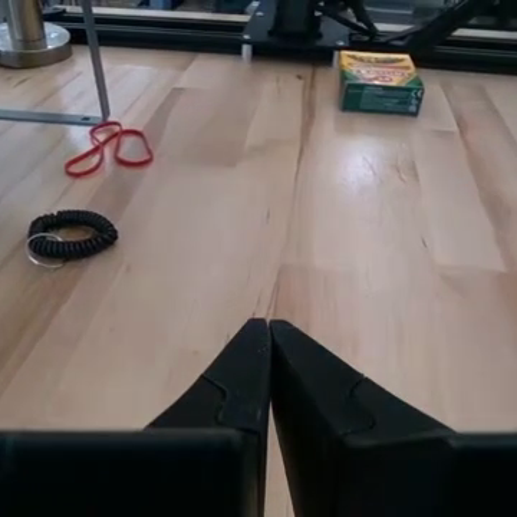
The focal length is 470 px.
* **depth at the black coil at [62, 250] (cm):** 27
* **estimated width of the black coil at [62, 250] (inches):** 2
